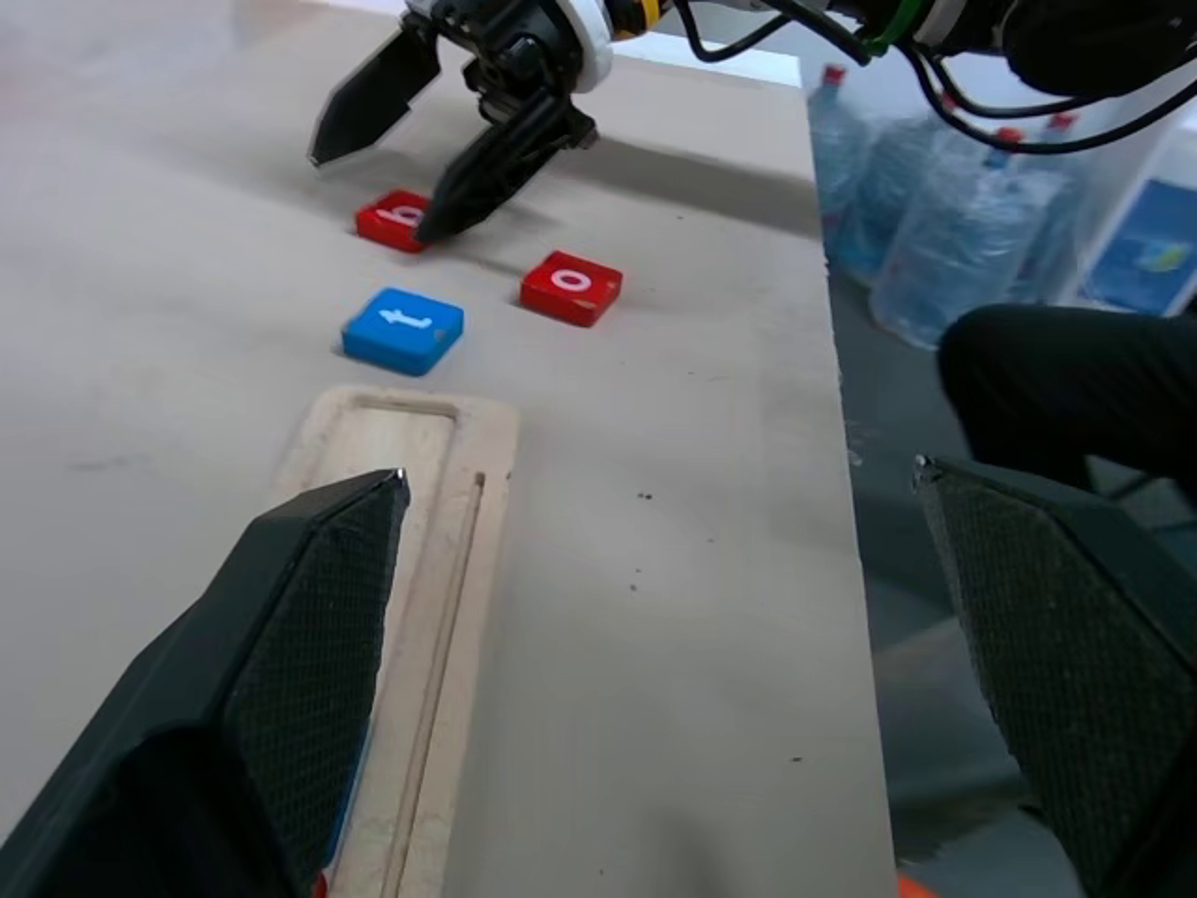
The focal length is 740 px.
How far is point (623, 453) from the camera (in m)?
0.218
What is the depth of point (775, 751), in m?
0.156
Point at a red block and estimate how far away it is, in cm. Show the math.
Location: (567, 289)
Edge pixels: (527, 274), (611, 302)
Span in pixels = √((611 − 527)² + (302 − 274)²) = 89 px
Real span ≈ 3.2 cm
Depth = focal length × real span ÷ span in pixels = 740 × 3.2 ÷ 89 = 26.6 cm
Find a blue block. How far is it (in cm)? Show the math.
Location: (401, 332)
Edge pixels: (357, 316), (449, 346)
Span in pixels = √((449 − 357)² + (346 − 316)²) = 97 px
Real span ≈ 3.0 cm
Depth = focal length × real span ÷ span in pixels = 740 × 3.0 ÷ 97 = 22.9 cm
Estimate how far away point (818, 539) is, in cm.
20.4
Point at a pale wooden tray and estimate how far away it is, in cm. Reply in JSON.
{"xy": [451, 440], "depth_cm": 21.1}
